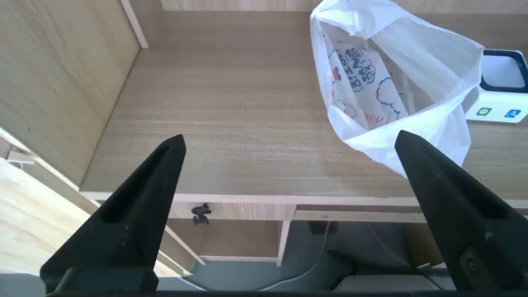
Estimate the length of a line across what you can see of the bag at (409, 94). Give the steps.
True size ≈ 24.9 cm
Opposite edges: (313, 48), (465, 121)
Size in pixels = sqrt((465 - 313)^2 + (121 - 48)^2) = 169 px
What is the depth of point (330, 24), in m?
0.51
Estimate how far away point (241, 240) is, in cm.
91.7
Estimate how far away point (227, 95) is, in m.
0.47
